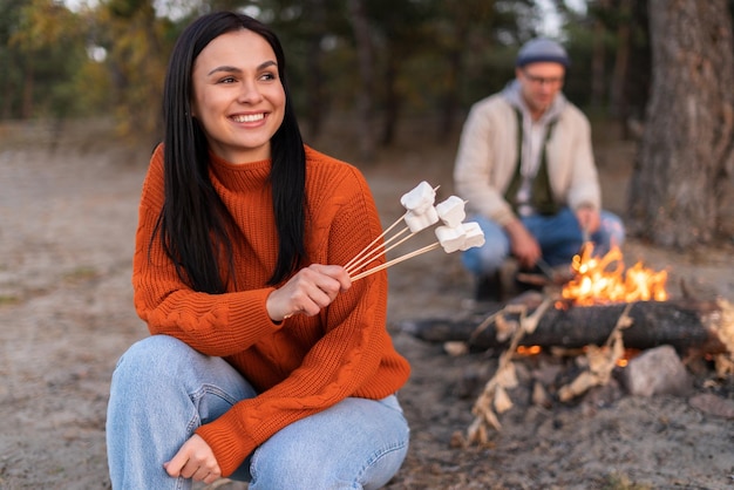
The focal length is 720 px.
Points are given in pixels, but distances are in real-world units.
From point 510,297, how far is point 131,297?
2.64 meters

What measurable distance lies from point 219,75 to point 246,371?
0.85m

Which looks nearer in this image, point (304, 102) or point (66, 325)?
point (66, 325)

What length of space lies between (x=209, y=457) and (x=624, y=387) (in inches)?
76.6

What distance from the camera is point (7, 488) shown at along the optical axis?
2.51 m

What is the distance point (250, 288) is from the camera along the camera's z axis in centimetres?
207

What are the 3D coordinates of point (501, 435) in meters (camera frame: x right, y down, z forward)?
(0.54, 0.77, 2.91)

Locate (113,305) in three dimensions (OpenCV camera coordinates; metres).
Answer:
(-1.73, 0.41, 4.90)

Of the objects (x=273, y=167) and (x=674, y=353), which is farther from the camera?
(x=674, y=353)

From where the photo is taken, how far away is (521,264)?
4.34 meters

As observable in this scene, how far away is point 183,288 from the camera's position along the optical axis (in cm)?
198

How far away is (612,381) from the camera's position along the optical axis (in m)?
3.06

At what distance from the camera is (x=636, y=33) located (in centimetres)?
916

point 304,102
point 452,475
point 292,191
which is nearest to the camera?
point 292,191

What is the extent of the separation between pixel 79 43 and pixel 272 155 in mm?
12694

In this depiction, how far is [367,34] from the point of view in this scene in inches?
437

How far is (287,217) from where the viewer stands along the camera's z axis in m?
2.00

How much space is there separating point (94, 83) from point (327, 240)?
13947 mm

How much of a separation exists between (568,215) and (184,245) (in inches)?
113

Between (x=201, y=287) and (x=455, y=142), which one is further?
(x=455, y=142)

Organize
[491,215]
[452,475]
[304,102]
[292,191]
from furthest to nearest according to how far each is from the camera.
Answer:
[304,102] → [491,215] → [452,475] → [292,191]

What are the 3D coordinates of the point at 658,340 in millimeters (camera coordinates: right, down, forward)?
(1258, 413, 3102)

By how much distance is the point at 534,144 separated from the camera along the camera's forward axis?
14.2 feet
